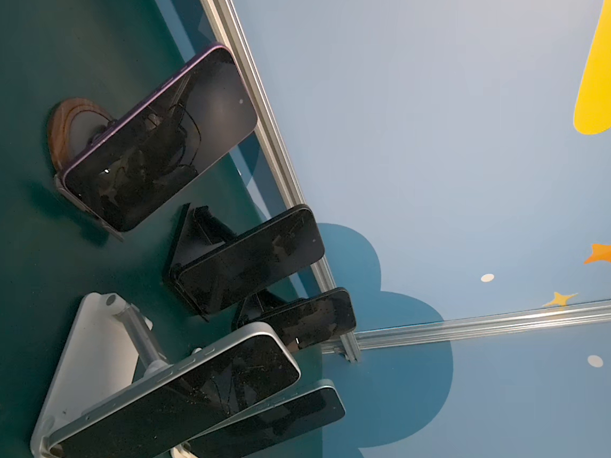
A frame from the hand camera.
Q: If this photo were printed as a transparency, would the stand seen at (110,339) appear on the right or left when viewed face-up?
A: left
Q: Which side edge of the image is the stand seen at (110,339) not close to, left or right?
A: right
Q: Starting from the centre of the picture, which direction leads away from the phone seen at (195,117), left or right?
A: right
